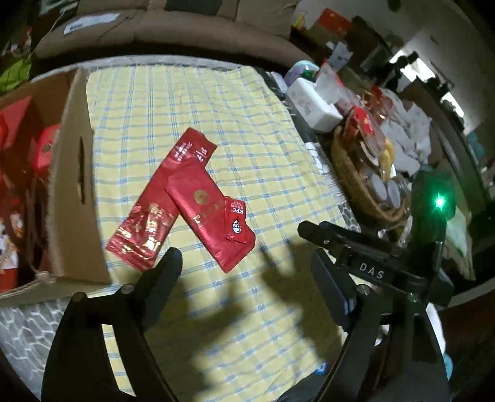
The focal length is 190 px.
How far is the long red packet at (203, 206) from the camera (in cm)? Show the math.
Real size ≈ 16.7 cm
Edges: (175, 169), (243, 258)
Apparent size = √((243 − 175)² + (258 − 169)²) = 112 px
Depth = focal length × real size ÷ apparent size = 190 × 16.7 ÷ 112 = 28.3 cm
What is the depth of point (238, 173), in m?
0.339
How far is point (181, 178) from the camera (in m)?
0.272
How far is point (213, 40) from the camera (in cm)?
74.6
